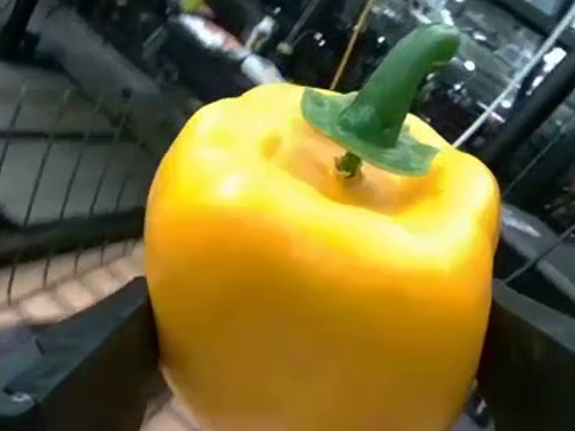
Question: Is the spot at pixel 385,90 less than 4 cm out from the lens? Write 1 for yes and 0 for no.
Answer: 0

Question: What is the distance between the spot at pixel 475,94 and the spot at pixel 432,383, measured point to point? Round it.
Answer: Approx. 323 cm.

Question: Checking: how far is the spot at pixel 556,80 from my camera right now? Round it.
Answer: Approx. 82 cm.

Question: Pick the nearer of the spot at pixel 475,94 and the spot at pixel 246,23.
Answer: The spot at pixel 246,23.

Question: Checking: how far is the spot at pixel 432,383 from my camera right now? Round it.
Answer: Approx. 8 cm.

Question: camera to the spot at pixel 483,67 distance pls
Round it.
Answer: Approx. 302 cm.

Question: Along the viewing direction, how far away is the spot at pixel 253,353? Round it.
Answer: Approx. 9 cm.

